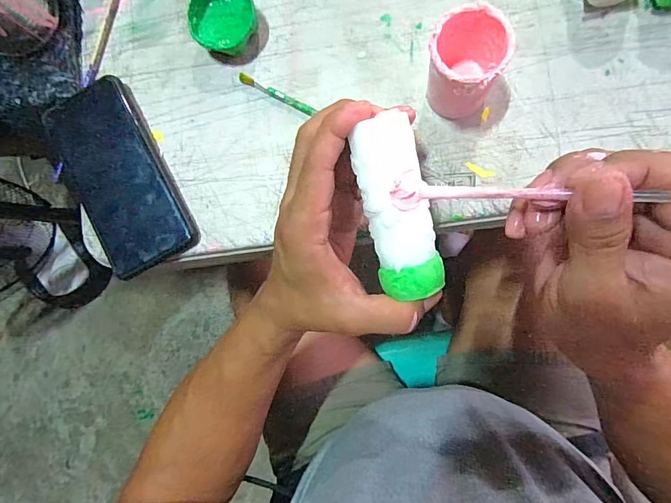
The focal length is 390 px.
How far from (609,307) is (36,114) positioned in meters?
0.439

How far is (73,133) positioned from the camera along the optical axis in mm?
334

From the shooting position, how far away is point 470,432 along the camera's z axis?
33.3 centimetres

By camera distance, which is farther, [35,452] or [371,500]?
[35,452]

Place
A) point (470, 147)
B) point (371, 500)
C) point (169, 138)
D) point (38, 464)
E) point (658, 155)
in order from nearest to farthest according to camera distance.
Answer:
point (658, 155) < point (371, 500) < point (470, 147) < point (169, 138) < point (38, 464)

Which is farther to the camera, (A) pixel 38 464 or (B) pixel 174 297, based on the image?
(A) pixel 38 464

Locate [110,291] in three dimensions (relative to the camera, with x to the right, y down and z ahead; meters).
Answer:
(-0.647, 0.115, 1.130)

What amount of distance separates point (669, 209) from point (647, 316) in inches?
1.96

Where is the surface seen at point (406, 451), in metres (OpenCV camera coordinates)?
(0.059, 0.165, 0.320)

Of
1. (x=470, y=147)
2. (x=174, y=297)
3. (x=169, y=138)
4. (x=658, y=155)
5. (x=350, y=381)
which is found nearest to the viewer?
(x=658, y=155)

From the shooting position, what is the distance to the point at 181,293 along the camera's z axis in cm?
108.8

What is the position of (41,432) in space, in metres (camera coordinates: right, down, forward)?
(-0.898, 0.552, 1.203)

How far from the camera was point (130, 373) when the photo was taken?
1.158 m

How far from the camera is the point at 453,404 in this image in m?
0.382

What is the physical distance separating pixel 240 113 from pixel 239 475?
0.317m

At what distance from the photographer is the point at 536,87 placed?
0.969 feet

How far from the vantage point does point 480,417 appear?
0.352 metres

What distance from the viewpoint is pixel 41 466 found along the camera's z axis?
1199 mm

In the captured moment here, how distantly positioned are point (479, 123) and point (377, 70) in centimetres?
9.2

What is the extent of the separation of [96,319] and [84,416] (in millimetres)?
297

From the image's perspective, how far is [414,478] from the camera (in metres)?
0.288

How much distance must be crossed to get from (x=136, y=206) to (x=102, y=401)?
1.111m

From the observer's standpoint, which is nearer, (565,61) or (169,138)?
(565,61)
